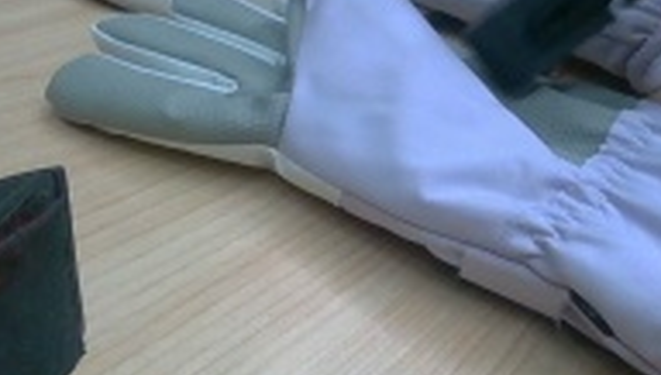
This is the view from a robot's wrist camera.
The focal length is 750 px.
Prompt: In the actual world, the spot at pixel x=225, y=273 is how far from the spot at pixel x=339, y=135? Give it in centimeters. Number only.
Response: 4.8

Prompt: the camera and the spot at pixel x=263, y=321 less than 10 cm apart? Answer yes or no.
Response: No.

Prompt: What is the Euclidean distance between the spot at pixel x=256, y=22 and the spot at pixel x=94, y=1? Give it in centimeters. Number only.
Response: 11.8

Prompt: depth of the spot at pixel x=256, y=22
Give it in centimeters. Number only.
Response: 27.8

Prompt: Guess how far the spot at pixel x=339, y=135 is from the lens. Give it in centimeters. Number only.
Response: 20.7

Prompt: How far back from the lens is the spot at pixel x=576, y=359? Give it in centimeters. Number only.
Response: 17.7

